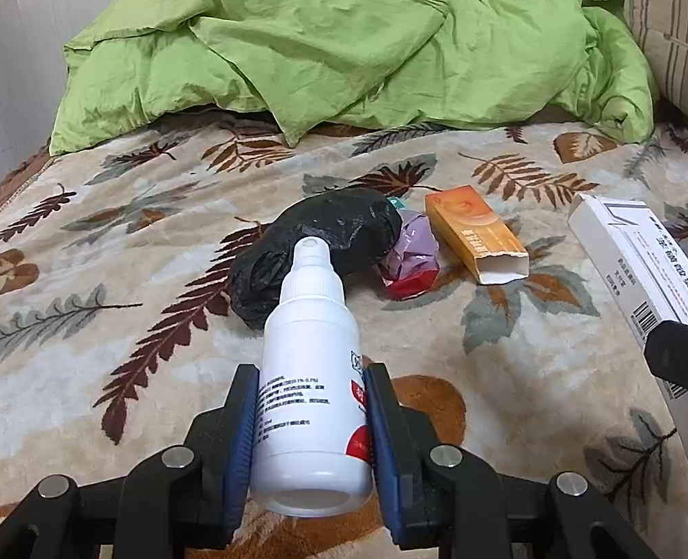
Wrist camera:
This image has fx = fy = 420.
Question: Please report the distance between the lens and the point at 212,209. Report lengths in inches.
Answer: 15 inches.

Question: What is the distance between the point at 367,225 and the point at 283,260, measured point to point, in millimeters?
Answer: 55 millimeters.

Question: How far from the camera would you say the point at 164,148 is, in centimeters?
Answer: 54 centimeters.

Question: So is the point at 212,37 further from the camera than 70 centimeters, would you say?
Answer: No.

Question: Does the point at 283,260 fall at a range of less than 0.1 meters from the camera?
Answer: No.

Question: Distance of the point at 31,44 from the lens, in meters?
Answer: 0.69 meters.

